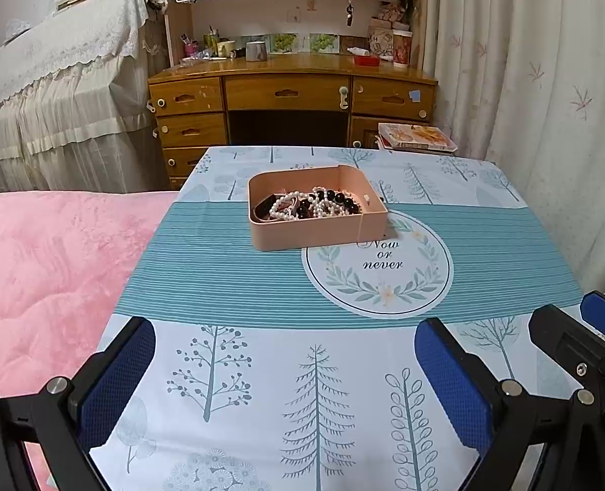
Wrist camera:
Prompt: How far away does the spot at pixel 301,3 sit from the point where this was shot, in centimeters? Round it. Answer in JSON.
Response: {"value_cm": 122}

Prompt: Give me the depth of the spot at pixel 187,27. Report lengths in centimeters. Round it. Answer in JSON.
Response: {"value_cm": 122}

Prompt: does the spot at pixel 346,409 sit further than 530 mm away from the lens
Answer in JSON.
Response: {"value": false}

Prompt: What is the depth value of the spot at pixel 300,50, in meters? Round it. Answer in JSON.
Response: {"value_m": 1.40}

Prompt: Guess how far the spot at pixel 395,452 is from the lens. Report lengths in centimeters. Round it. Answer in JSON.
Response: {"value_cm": 22}

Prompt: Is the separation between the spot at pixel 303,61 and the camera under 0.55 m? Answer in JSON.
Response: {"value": false}

